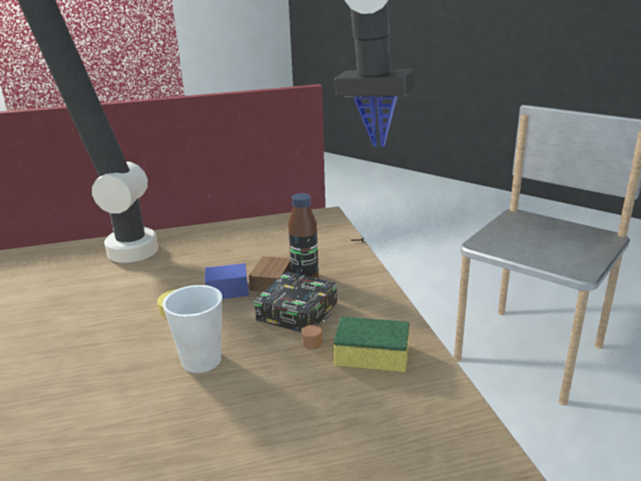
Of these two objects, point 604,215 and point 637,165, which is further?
point 604,215

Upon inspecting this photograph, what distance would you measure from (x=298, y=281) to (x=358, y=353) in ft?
0.631

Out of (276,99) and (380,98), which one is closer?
(380,98)

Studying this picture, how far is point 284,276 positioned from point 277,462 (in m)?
0.349

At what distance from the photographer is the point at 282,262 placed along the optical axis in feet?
3.295

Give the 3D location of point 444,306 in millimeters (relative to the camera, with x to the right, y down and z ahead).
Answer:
(520, 278, 2470)

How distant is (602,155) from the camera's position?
193.5cm

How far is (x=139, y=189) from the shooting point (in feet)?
3.484

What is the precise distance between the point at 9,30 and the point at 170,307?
5.806 feet

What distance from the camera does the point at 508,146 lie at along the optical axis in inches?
138.19

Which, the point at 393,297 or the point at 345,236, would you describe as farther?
the point at 345,236

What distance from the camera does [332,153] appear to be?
4.406 m

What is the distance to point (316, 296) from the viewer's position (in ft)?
2.904

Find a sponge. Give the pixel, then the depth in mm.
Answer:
[372,344], 767 mm

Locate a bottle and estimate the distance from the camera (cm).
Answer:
(303, 237), 95.3 cm

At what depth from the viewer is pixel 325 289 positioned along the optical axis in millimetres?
903

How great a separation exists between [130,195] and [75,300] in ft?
0.653

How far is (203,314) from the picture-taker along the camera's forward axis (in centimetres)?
74.3

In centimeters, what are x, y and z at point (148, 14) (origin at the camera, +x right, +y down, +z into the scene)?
(-63.0, -82.7, 215.7)
